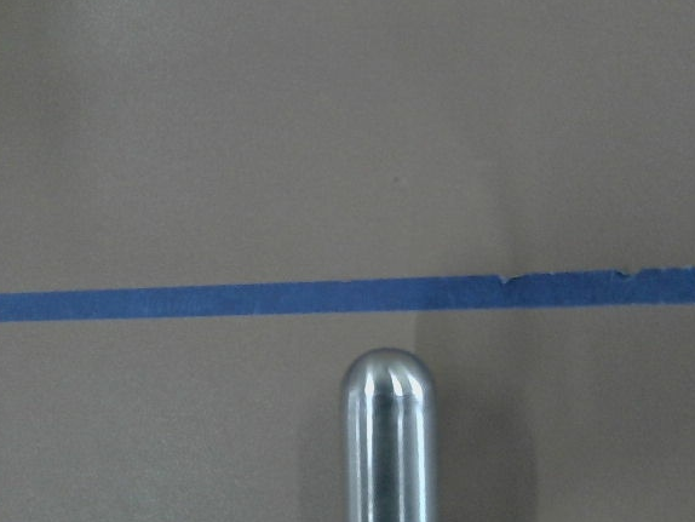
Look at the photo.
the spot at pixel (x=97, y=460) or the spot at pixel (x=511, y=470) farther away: The spot at pixel (x=97, y=460).
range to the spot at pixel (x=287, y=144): 0.174m.
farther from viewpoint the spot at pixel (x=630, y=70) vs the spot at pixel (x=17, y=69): The spot at pixel (x=17, y=69).
